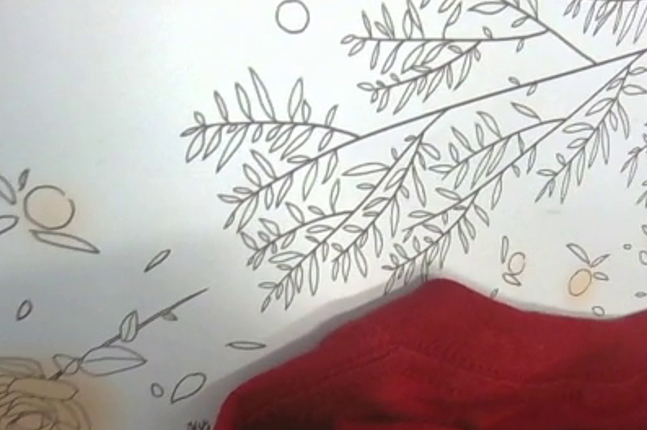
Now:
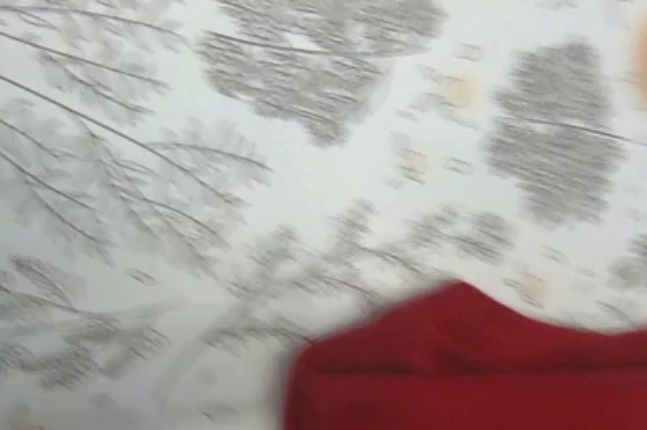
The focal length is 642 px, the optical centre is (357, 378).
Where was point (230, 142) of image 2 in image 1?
out of view
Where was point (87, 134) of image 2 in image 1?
out of view
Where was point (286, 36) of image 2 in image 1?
out of view
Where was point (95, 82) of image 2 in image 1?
out of view
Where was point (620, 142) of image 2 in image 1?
out of view
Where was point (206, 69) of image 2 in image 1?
out of view
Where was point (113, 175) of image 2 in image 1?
out of view
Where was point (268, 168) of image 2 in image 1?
out of view
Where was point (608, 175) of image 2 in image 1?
out of view
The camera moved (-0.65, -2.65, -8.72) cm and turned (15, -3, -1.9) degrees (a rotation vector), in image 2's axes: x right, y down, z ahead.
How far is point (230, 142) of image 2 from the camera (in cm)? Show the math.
In image 1: out of view, so can't triangulate
Depth by eye ≈ 18.3 cm
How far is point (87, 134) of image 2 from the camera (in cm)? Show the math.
In image 1: out of view, so can't triangulate
Depth by eye ≈ 16.7 cm
